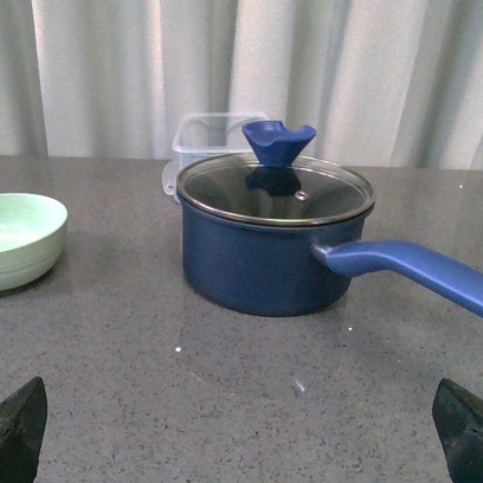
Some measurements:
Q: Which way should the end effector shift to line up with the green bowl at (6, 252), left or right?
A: left
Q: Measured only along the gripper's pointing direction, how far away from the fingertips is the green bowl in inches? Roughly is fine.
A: 10 inches
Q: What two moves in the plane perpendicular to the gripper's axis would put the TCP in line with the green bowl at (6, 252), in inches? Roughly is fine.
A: 6 inches to the left, 4 inches down
